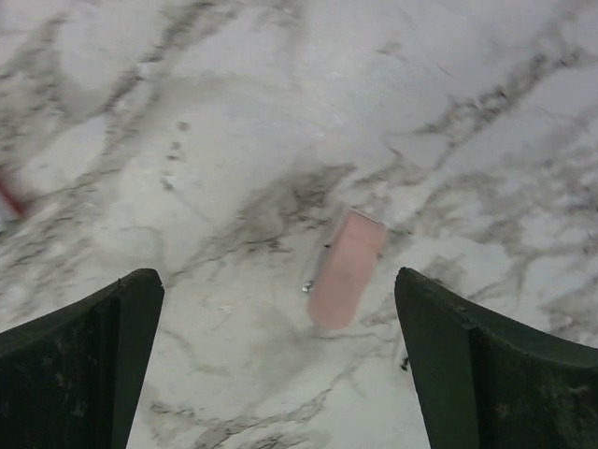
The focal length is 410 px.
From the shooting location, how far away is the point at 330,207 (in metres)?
0.245

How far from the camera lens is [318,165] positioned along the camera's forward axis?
239 millimetres

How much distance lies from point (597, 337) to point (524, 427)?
261mm

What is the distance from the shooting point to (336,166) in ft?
0.786

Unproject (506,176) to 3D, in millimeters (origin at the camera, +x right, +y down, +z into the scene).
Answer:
(125, -29, 245)

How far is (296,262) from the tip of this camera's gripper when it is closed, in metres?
0.102

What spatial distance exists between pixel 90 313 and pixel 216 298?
15.8cm

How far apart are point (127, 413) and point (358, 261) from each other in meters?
0.163

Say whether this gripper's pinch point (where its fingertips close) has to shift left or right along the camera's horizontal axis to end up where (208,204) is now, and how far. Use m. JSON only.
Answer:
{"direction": "left", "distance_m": 0.046}

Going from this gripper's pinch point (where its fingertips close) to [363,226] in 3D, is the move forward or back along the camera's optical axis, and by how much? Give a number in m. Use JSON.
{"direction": "forward", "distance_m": 0.099}

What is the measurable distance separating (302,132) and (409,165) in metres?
0.066

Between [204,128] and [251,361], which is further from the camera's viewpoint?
[251,361]

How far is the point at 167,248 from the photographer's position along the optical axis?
0.246 metres

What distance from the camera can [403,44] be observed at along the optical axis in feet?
0.745

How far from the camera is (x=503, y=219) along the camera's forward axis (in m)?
0.250

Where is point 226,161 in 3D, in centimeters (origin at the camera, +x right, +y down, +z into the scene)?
(-4.2, -3.7, 23.6)

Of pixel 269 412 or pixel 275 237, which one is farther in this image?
pixel 269 412

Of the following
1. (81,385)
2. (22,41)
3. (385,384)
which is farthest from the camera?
(385,384)

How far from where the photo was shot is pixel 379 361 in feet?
0.876

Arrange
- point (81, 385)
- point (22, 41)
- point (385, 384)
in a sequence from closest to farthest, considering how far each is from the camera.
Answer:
1. point (81, 385)
2. point (22, 41)
3. point (385, 384)

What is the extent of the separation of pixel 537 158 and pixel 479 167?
0.115 feet

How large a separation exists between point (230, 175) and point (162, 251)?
63mm

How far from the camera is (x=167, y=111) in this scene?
23.0cm

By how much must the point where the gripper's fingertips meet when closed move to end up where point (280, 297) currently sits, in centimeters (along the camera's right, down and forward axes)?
(-0.3, 2.7, 10.6)

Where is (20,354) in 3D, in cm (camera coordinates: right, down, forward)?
(-5.1, 2.4, 7.2)

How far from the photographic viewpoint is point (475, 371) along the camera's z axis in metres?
0.086
